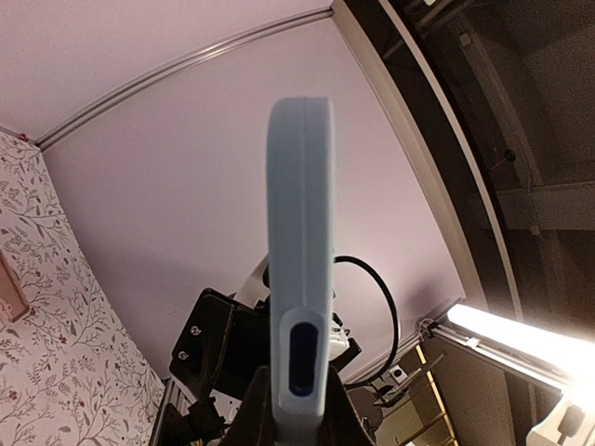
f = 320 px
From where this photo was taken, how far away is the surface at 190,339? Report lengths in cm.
20
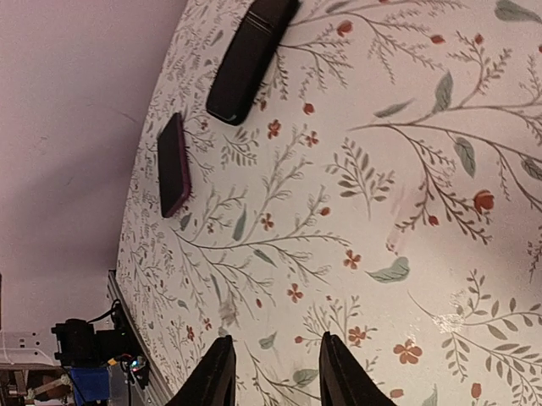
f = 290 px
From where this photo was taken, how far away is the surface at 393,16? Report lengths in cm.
16
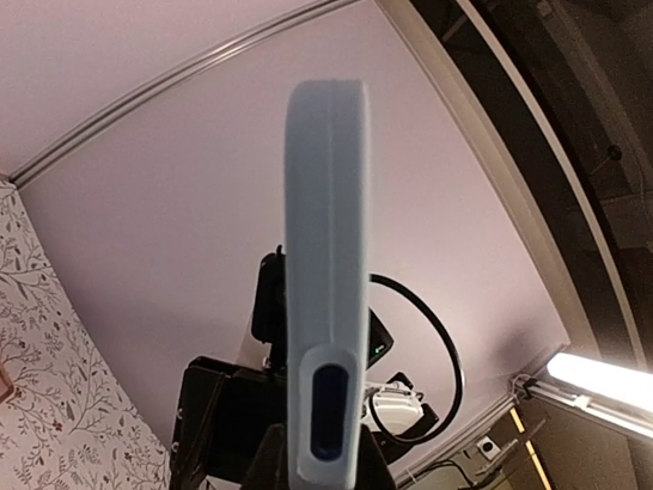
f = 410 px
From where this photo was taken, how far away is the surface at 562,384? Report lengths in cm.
72
